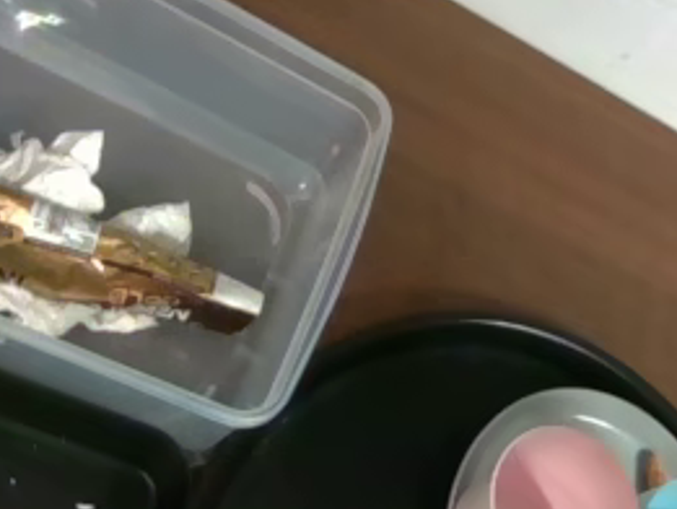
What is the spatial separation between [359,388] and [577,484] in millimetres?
136

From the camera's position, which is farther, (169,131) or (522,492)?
(169,131)

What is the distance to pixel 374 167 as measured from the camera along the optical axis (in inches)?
15.59

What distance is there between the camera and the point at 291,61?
1.368ft

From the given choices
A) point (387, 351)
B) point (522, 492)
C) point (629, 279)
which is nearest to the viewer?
point (522, 492)

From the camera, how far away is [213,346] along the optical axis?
17.27 inches

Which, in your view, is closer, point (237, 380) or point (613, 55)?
point (237, 380)

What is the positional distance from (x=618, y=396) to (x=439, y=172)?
18.3cm

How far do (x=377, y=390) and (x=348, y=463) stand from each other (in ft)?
0.15

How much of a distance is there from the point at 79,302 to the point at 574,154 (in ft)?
1.19

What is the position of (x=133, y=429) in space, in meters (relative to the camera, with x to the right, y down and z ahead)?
(-0.093, 0.081, 0.398)

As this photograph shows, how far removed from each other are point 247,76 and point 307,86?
3.4 cm

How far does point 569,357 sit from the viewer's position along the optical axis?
19.60 inches

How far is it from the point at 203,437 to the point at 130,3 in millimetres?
212

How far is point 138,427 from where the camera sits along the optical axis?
1.297ft

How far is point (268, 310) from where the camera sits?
0.44 metres

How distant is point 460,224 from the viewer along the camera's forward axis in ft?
1.76

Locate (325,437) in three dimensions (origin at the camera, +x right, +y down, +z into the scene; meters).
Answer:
(-0.006, 0.097, 0.447)

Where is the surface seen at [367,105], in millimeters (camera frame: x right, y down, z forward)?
(15, -72, 415)

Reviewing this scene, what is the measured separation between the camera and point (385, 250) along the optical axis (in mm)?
512

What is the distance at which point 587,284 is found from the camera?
55.3cm

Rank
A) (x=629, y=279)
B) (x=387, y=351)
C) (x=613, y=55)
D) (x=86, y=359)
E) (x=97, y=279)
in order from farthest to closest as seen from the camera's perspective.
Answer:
(x=613, y=55), (x=629, y=279), (x=387, y=351), (x=97, y=279), (x=86, y=359)

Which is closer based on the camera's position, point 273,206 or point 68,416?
point 68,416
